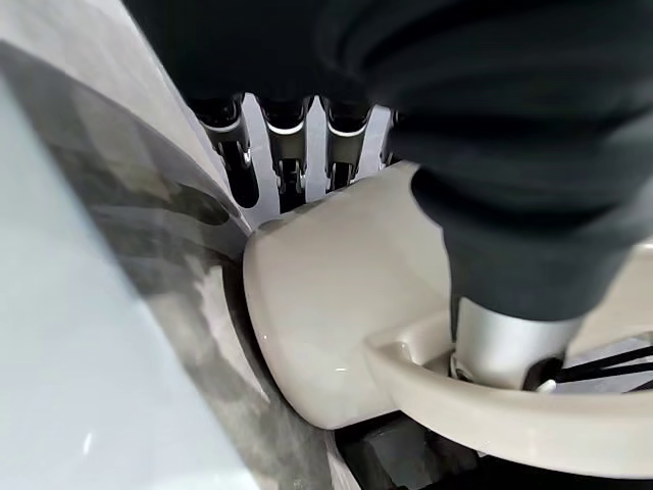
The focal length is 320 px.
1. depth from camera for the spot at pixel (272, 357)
92 mm.
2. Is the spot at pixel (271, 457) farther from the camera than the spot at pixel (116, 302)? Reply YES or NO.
YES.
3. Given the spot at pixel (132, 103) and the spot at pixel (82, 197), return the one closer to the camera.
The spot at pixel (82, 197).
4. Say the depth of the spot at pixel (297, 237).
100 mm.
